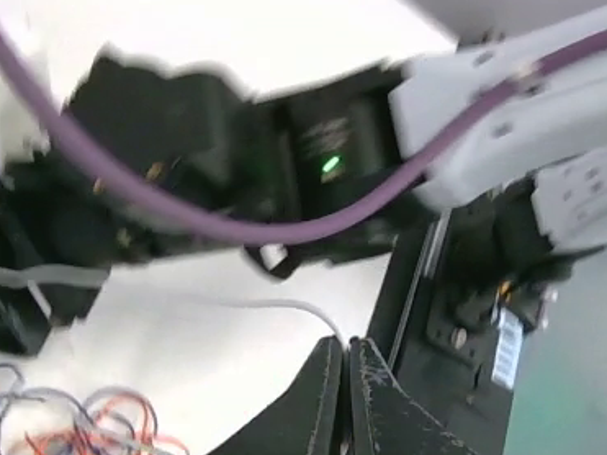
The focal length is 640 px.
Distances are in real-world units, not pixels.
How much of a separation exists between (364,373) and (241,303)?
0.40 m

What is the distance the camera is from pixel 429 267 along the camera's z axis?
59.6 centimetres

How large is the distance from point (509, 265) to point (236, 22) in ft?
1.07

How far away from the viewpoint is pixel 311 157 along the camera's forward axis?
30.6 cm

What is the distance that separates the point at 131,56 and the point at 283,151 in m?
0.28

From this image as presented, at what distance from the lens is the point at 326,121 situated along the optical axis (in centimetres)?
30.5

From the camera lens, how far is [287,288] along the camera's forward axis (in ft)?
1.74

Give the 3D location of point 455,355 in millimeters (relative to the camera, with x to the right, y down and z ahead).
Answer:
(140, 118, 574)

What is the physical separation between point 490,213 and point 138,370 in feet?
1.09

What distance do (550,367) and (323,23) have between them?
16.35 inches

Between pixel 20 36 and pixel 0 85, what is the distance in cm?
4.1

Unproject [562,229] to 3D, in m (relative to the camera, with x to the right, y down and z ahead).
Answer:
(0.192, 0.002, 0.465)

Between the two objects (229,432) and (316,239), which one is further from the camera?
(229,432)

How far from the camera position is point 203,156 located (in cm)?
24.6

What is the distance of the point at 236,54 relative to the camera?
586 mm

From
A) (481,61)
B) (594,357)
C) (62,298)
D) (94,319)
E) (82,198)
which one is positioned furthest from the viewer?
(594,357)

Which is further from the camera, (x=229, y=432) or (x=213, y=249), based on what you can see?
(x=229, y=432)

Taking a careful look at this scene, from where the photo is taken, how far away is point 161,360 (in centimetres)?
46.3

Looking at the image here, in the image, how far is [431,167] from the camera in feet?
0.93

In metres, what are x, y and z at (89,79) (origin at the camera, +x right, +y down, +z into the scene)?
(-0.083, -0.057, 0.262)

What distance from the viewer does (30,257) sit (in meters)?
0.32

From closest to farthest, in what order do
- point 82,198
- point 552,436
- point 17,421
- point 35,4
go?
point 82,198 → point 17,421 → point 35,4 → point 552,436

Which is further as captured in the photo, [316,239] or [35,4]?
[35,4]
